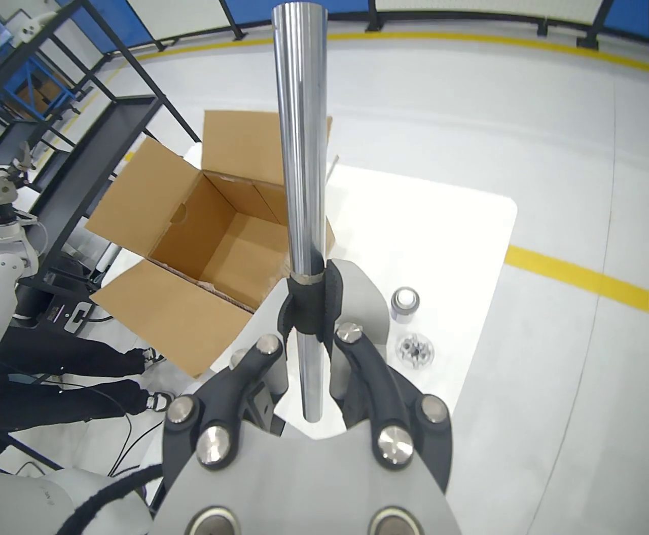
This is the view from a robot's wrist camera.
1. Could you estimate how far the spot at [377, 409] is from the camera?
around 6.4 cm
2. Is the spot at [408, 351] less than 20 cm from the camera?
nope
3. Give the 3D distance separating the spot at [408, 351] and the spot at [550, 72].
around 204.8 cm
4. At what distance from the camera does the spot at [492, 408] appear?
around 82.6 cm
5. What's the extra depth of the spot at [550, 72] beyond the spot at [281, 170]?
around 80.5 cm
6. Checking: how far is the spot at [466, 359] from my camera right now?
around 41.4 cm
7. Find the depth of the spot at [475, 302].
around 43.7 cm
